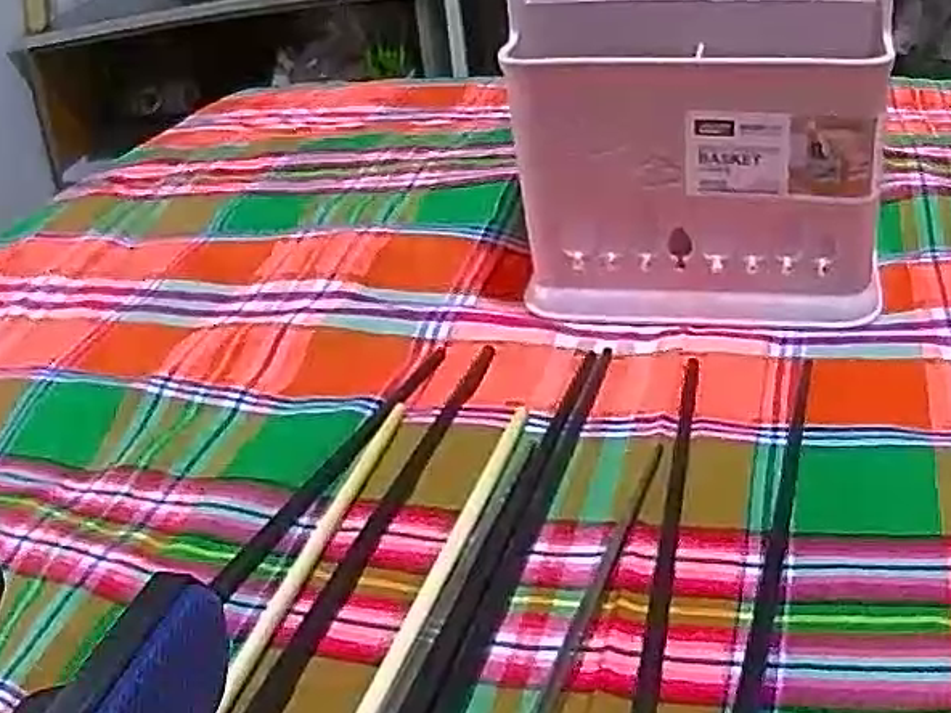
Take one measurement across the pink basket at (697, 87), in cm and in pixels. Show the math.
True size ≈ 13.8 cm
Edges: (514, 128), (882, 128)
Apparent size = 882 − 514 = 368 px
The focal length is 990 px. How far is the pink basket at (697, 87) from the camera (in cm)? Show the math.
Distance from the camera = focal length × true size / apparent size = 990 × 13.8 / 368 = 37.1 cm
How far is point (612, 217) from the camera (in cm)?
38.7
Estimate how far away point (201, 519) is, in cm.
30.3
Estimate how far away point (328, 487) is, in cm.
31.6
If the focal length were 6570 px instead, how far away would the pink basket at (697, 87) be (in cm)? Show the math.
Distance from the camera = focal length × true size / apparent size = 6570 × 13.8 / 368 = 246.4 cm
